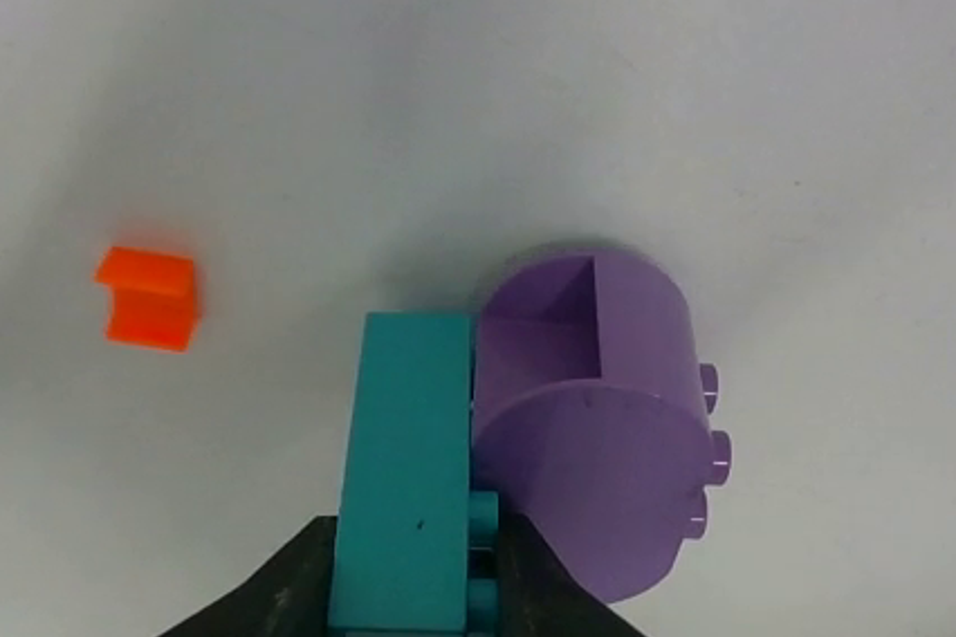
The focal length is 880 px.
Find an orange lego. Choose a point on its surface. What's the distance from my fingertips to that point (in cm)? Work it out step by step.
Where the fingertips would meet: pixel (415, 534), depth ≈ 14.9 cm
Orange lego: pixel (158, 301), depth ≈ 16.2 cm
Ahead = object depth - fingertip depth = 16.2 - 14.9 = 1.3 cm
Right of the fingertips ≈ -4.8 cm
Down from the fingertips ≈ -4.2 cm
Distance = √(ahead² + right² + down²) = √(1.3² + (-4.8)² + (-4.2)²) = 6.5 cm
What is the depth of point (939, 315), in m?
0.16
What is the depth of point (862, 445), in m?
0.18
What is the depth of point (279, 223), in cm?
15.5
